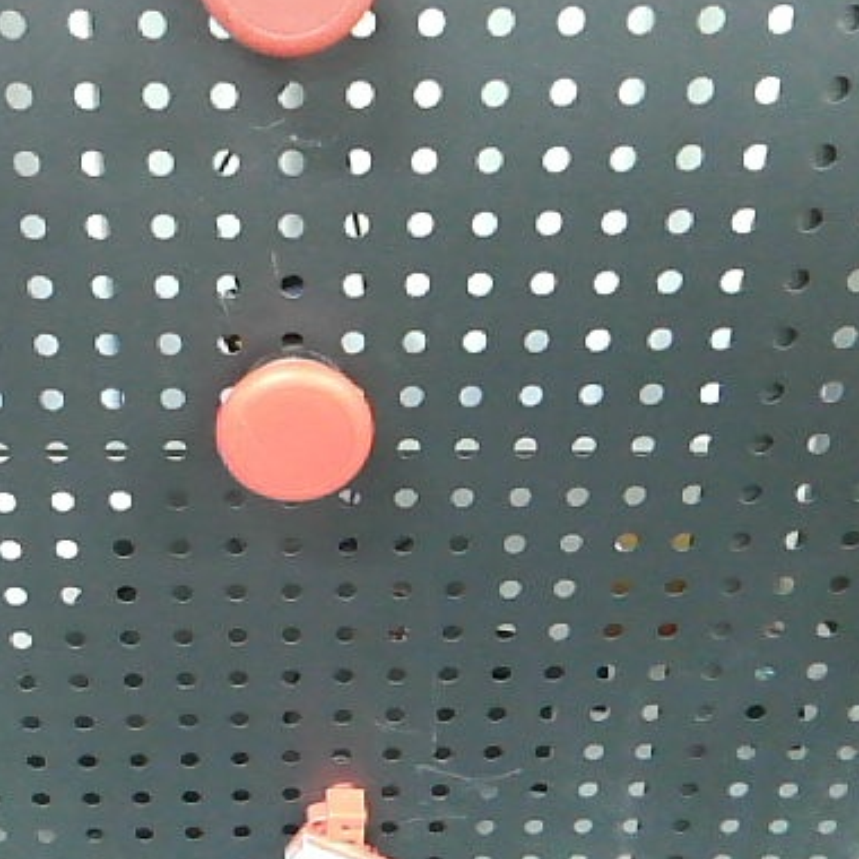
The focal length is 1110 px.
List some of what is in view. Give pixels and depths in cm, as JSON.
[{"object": "black perforated pegboard panel", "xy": [57, 453], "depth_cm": 29.9}]
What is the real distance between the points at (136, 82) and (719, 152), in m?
0.140
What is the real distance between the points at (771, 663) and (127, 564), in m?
0.196
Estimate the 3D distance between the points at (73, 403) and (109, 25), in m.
0.096
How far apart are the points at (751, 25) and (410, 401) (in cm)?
12.0
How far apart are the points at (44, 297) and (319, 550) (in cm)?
10.4
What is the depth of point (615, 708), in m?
0.345
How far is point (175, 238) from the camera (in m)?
0.275
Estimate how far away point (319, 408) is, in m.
0.270
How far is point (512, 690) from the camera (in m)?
0.340
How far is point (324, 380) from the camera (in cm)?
26.8
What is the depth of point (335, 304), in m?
0.282
